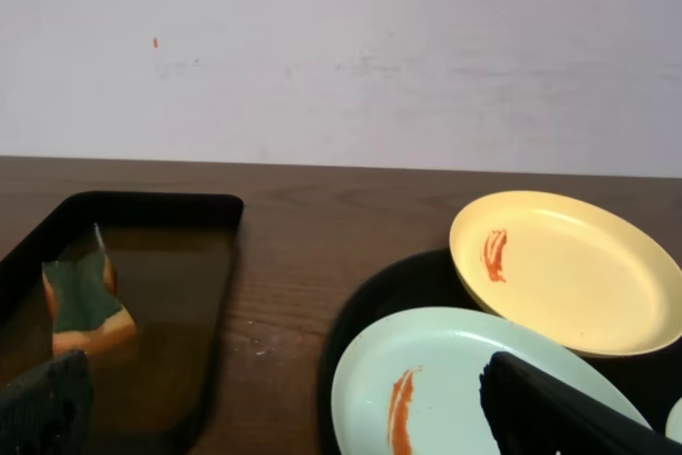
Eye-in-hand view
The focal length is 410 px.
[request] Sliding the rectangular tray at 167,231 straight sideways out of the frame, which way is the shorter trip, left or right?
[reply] left
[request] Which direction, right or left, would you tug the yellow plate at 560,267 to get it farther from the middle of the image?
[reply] right
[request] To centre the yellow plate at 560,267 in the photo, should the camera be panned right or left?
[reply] right
